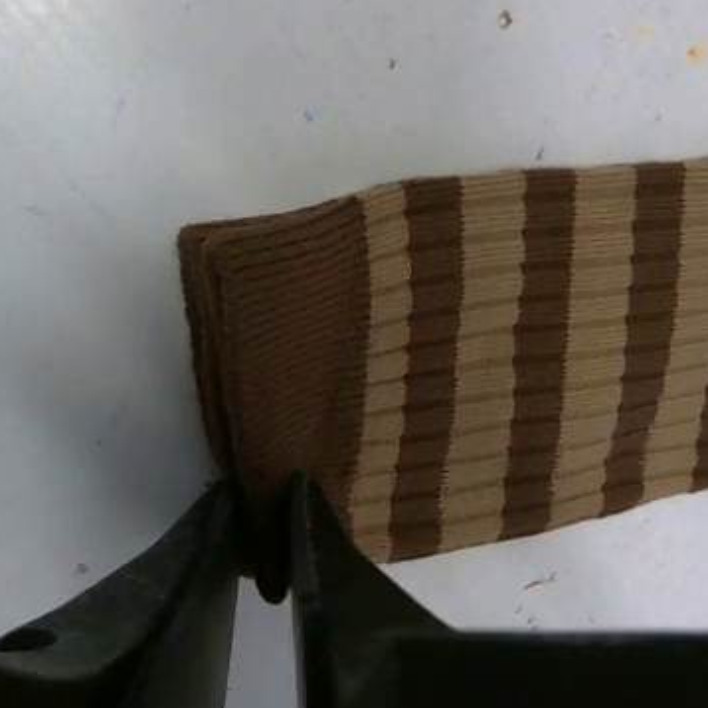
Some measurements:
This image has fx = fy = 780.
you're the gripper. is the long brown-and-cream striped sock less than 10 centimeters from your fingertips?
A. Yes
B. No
A
